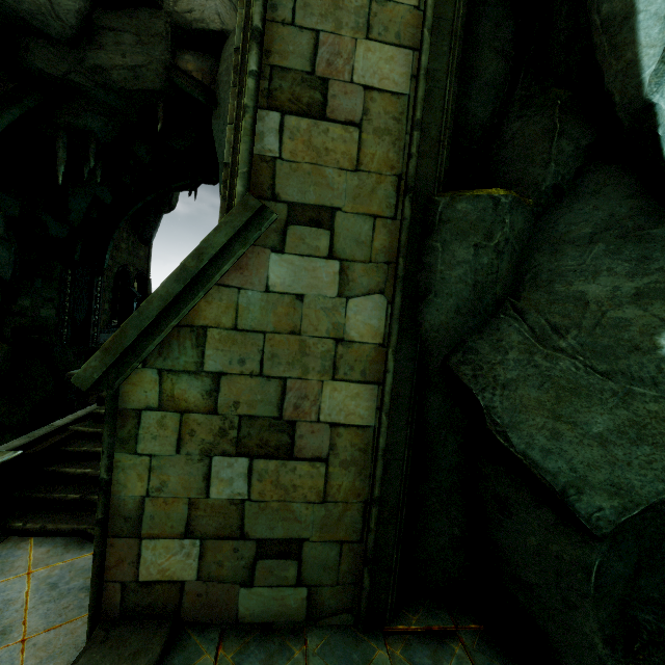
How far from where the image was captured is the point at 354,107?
3193 mm

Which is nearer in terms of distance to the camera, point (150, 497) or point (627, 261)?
point (627, 261)

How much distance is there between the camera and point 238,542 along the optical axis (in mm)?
3252

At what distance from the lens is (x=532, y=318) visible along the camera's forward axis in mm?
3035

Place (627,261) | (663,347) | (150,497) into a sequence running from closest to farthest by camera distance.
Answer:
(663,347)
(627,261)
(150,497)

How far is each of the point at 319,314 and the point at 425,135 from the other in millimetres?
2029

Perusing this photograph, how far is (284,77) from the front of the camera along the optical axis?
3100mm

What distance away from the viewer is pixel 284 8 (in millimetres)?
3072

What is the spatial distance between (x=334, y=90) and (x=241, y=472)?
376 cm

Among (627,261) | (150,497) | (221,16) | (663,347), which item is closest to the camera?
(663,347)

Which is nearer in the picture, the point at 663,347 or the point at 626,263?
the point at 663,347

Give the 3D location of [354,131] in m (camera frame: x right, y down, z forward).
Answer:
(0.22, -1.94, 3.20)

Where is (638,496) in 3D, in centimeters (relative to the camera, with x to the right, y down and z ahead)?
(216, 115, 234)

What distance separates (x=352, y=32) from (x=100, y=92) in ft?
49.0

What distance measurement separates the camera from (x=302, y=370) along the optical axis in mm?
3250

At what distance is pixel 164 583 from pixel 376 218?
13.4 ft

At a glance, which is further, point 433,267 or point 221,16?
point 221,16

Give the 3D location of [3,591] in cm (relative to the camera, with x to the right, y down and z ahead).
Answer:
(-413, 326, 418)

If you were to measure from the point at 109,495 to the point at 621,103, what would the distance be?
18.4ft

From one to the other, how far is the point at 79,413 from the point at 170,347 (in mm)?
6305

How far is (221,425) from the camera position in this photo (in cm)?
318

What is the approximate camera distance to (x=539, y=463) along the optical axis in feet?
8.38

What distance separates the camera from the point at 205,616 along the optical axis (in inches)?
128
